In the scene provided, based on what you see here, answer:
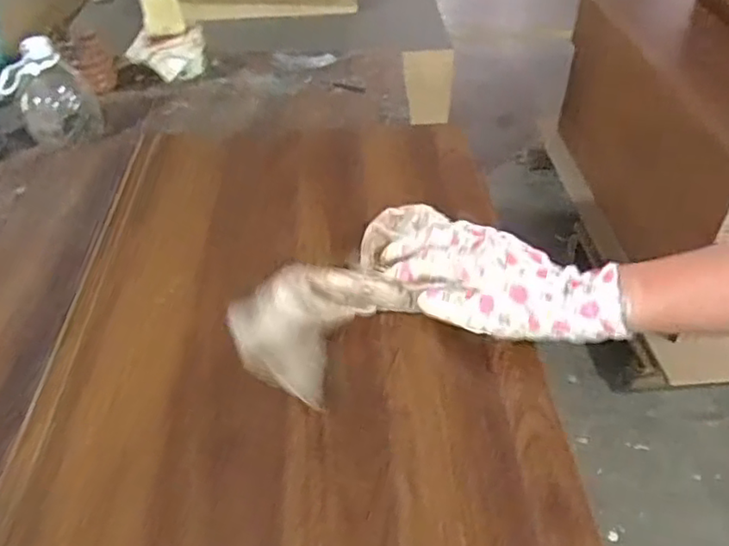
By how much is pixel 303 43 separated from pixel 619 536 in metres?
1.532

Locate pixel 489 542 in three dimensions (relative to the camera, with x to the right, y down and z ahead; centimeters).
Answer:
(6.9, 14.8, 34.9)

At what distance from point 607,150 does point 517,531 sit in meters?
1.615

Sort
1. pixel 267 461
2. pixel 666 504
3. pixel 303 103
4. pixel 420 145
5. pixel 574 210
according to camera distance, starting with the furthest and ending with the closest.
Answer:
pixel 574 210 > pixel 666 504 > pixel 303 103 > pixel 420 145 > pixel 267 461

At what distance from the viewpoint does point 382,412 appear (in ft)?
1.352

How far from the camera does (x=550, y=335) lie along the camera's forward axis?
42.4 centimetres

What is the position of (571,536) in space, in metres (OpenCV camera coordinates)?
(0.116, 0.148, 0.355)

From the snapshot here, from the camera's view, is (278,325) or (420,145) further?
(420,145)

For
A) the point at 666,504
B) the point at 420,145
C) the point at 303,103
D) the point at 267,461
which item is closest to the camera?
the point at 267,461

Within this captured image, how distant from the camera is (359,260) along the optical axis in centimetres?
50.8

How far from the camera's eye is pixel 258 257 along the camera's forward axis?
0.548 meters

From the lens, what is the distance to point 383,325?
47.7cm

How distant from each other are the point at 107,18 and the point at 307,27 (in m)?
0.553

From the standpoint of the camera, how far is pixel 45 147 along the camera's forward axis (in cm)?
74.9

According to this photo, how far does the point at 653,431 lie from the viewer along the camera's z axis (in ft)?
4.545

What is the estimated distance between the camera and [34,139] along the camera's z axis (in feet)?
2.426

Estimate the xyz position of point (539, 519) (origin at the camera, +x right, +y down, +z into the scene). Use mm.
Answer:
(99, 140, 359)

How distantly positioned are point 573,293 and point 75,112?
62.8cm

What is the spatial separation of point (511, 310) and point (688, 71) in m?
1.155

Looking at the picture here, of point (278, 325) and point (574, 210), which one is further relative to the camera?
point (574, 210)

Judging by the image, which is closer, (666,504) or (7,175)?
(7,175)

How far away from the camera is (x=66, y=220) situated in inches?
25.32

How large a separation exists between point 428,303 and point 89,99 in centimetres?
55.5
